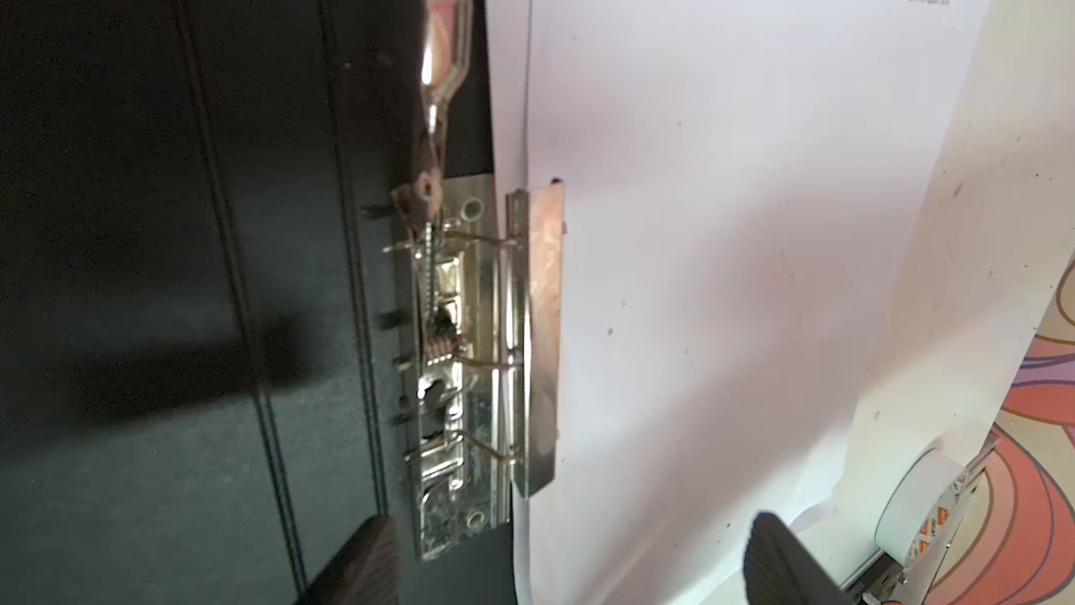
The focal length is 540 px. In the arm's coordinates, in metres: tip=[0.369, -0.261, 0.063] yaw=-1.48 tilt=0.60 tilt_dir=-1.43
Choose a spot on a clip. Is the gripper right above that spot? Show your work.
Clip: at (480, 339)
Spot straight below the gripper: (445, 400)
Offset right in the image ≈ 0.008 m
Offset up in the image ≈ 0.015 m
Image right, in the arm's axes = (cos(yaw), sin(yaw)) = (cos(-1.48), sin(-1.48)) = (0.091, -0.996)
Image up, in the arm's axes = (-sin(yaw), cos(yaw)) = (0.996, 0.091)
Move = offset right × image right + offset up × image up = 0.008 × (0.091, -0.996) + 0.015 × (0.996, 0.091) = (0.016, -0.007) m
New position = tip + move = (0.369, -0.261) + (0.016, -0.007) = (0.385, -0.268) m
Distance to move = √(0.016² + (-0.007)²) = 0.017 m
Lined up (within 0.02 m)? 0.017 < 0.02, so yes
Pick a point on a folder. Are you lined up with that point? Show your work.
Folder: at (79, 191)
Spot straight below the gripper: (445, 400)
Offset right in the image ≈ -0.052 m
Offset up in the image ≈ 0.060 m
Image right, in the arm's axes = (cos(yaw), sin(yaw)) = (cos(-1.48), sin(-1.48)) = (0.091, -0.996)
Image up, in the arm's axes = (-sin(yaw), cos(yaw)) = (0.996, 0.091)
Move = offset right × image right + offset up × image up = -0.052 × (0.091, -0.996) + 0.060 × (0.996, 0.091) = (0.055, 0.057) m
New position = tip + move = (0.369, -0.261) + (0.055, 0.057) = (0.424, -0.204) m
Distance to move = √(0.055² + 0.057²) = 0.079 m
Lined up (within 0.02 m)? 0.079 ≥ 0.02, so no
